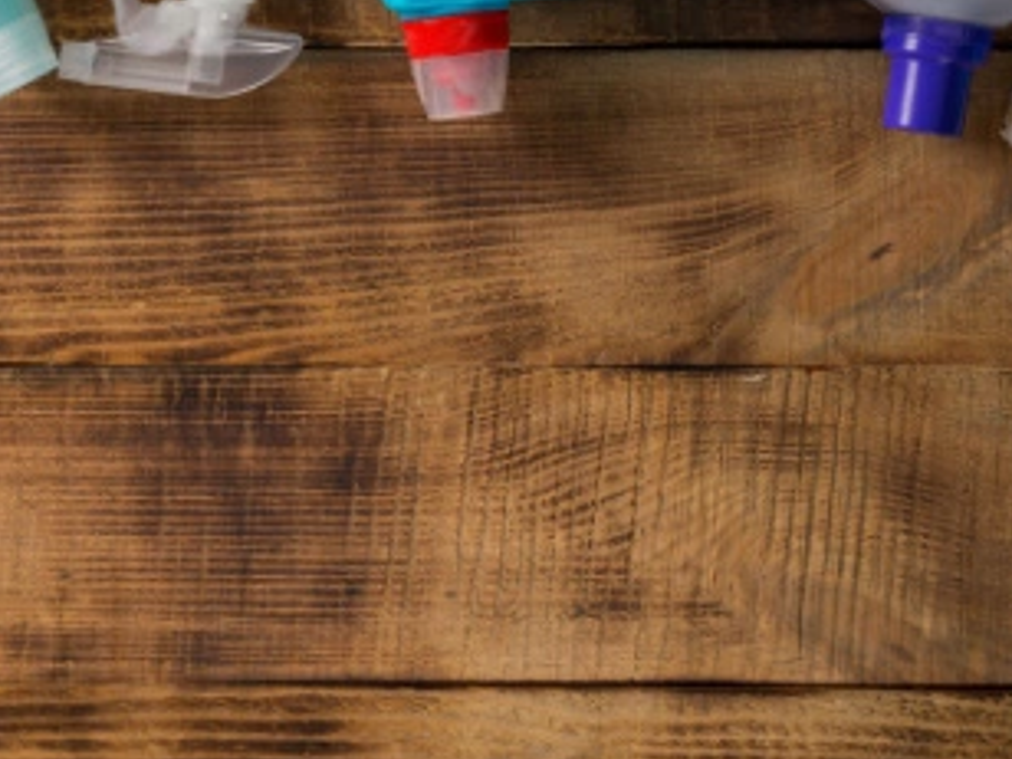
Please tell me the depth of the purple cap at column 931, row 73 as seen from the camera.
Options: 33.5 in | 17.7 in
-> 33.5 in
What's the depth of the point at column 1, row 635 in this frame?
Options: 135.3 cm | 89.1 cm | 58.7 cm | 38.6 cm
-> 89.1 cm
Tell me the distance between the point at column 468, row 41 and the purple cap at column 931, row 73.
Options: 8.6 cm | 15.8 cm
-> 15.8 cm
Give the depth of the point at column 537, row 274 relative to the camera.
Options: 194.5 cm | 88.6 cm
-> 88.6 cm
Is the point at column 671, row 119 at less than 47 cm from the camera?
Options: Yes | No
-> No
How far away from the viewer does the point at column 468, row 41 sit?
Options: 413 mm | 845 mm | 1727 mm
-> 845 mm
